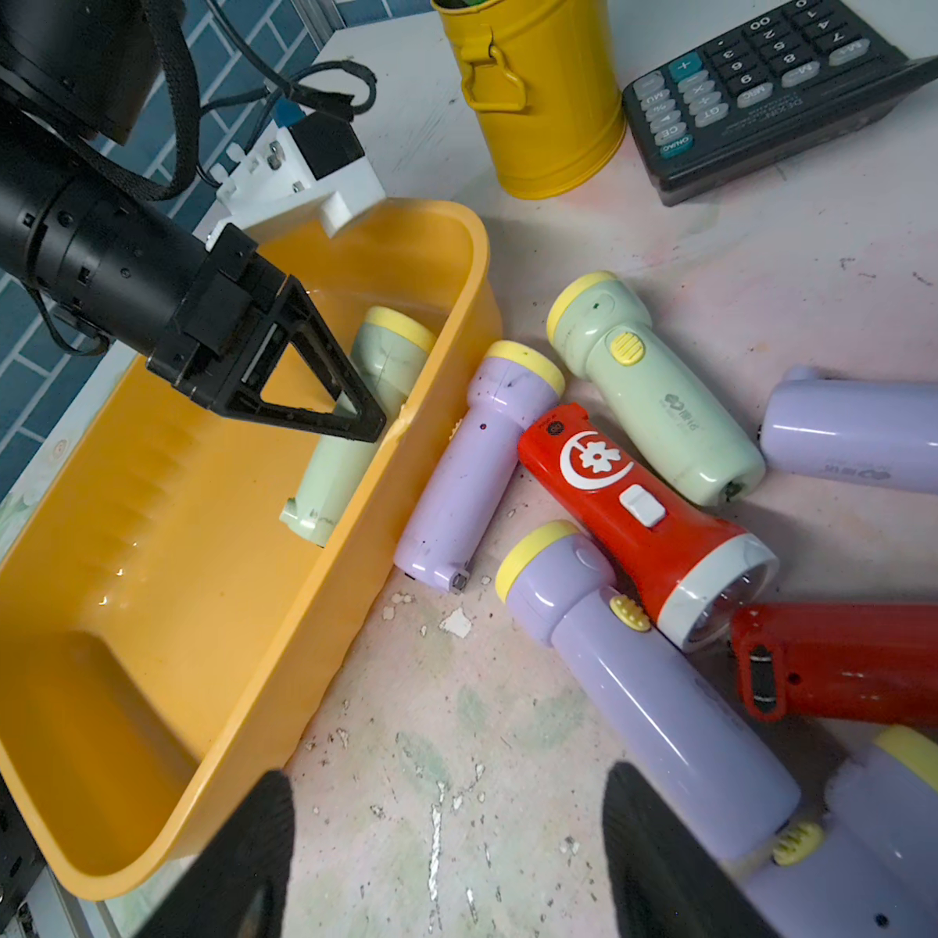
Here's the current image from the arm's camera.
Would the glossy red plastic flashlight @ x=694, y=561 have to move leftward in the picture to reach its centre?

yes

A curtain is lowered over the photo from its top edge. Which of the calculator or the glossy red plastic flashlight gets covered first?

the calculator

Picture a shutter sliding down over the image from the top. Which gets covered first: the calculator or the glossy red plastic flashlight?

the calculator

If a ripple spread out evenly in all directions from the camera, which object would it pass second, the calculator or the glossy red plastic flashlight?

the calculator

